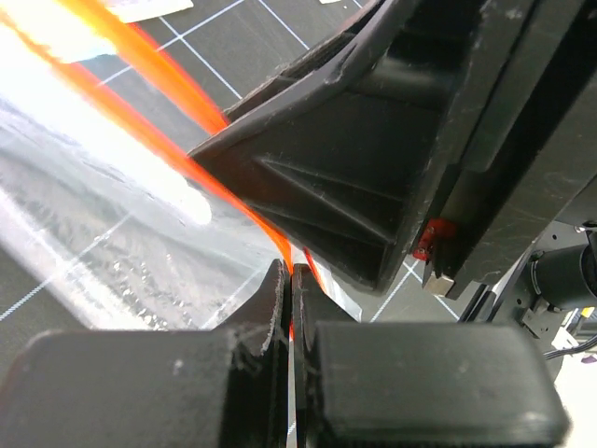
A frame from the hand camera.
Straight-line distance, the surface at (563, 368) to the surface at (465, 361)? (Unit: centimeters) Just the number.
46.1

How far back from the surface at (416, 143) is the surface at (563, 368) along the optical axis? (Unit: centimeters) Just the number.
30.1

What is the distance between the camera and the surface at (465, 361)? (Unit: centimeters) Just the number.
3.2

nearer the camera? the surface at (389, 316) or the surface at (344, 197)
surface at (344, 197)

